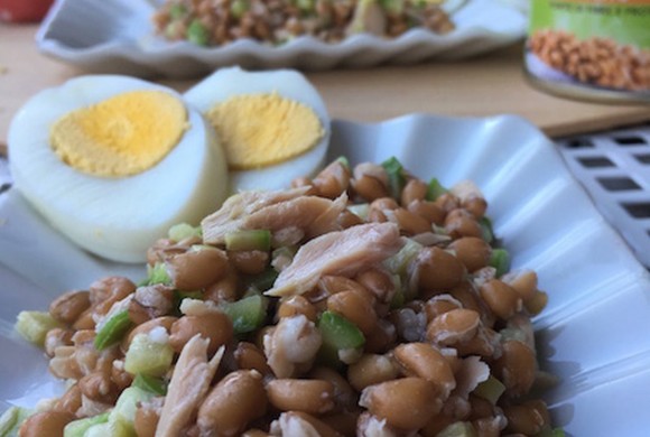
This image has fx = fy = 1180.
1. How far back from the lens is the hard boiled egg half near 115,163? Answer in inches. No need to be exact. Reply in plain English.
Its depth is about 11 inches.
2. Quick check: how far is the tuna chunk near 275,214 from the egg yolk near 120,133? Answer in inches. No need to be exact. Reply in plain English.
Straight line: 3 inches.
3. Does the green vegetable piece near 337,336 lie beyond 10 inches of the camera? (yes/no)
no
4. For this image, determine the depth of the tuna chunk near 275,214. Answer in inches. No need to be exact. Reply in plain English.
It's 8 inches away.
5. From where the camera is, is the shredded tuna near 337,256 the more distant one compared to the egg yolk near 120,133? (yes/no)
no
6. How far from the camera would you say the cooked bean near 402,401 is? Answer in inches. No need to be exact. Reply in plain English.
Its depth is about 7 inches.
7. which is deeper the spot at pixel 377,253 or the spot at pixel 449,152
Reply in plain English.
I think the spot at pixel 449,152.
